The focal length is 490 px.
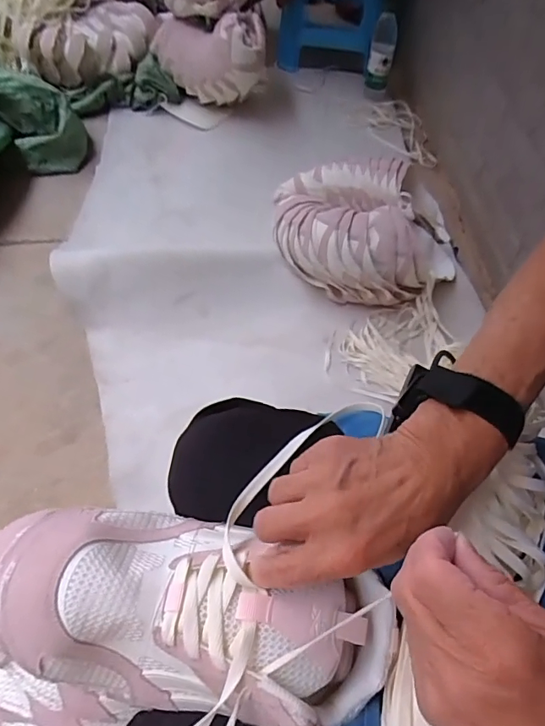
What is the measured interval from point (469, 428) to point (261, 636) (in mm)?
169

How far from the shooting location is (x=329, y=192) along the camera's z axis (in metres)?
1.064

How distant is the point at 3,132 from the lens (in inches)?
50.44

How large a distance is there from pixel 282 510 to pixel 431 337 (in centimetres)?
77.8

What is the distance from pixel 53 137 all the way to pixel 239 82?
48.1 centimetres

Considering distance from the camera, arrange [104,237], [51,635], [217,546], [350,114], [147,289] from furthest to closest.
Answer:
[350,114], [104,237], [147,289], [217,546], [51,635]

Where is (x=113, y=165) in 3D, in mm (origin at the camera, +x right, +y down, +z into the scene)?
(-367, -466, 1300)

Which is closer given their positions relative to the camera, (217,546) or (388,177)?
(217,546)

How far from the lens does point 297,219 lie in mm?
983

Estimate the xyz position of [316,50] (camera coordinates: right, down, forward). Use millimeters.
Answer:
(155, -948, 1601)

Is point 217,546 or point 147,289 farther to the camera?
point 147,289

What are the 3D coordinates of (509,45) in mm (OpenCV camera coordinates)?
(454, -591, 928)

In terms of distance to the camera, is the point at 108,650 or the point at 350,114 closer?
the point at 108,650

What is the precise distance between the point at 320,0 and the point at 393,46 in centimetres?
58.5

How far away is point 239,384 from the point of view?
904mm

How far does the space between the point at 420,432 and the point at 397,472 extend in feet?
0.091

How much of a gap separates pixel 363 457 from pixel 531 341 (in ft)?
0.395

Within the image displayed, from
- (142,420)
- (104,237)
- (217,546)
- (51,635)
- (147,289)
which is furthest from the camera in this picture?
(104,237)

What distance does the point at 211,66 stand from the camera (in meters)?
1.363

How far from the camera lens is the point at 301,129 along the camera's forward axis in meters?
1.517

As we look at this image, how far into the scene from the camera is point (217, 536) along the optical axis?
322 millimetres

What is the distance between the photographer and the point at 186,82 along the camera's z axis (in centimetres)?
144.6

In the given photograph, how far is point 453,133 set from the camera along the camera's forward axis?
1.303 metres
